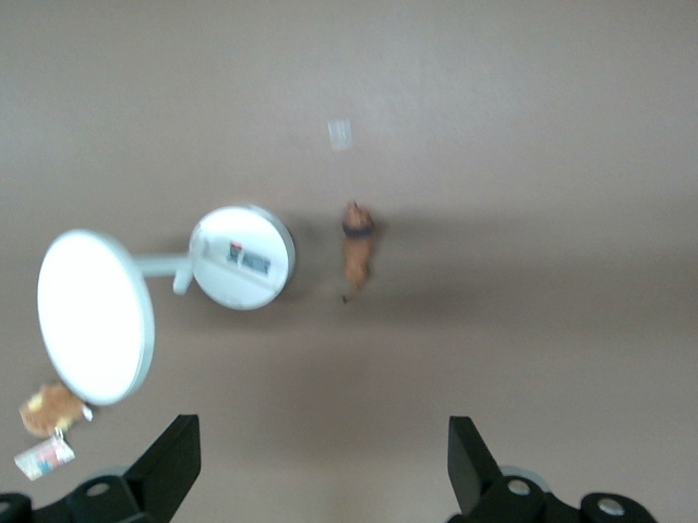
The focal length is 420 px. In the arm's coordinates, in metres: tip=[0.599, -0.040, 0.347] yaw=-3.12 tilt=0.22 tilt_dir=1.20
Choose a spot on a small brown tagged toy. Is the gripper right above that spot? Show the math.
Small brown tagged toy: at (357, 223)
Spot straight below the gripper: (365, 245)
Offset right in the image ≈ -0.007 m
Offset up in the image ≈ 0.026 m
Image right, in the arm's axes = (cos(yaw), sin(yaw)) = (cos(-3.12), sin(-3.12)) = (-1.000, -0.022)
Image up, in the arm's axes = (-sin(yaw), cos(yaw)) = (0.022, -1.000)
Move = offset right × image right + offset up × image up = -0.007 × (-1.000, -0.022) + 0.026 × (0.022, -1.000) = (0.008, -0.026) m
Target = tip + move = (0.599, -0.040) + (0.008, -0.026) = (0.607, -0.066) m
Length of the move = √(0.008² + (-0.026)²) = 0.027 m
Lined up (within 0.02 m)? 0.027 ≥ 0.02, so no
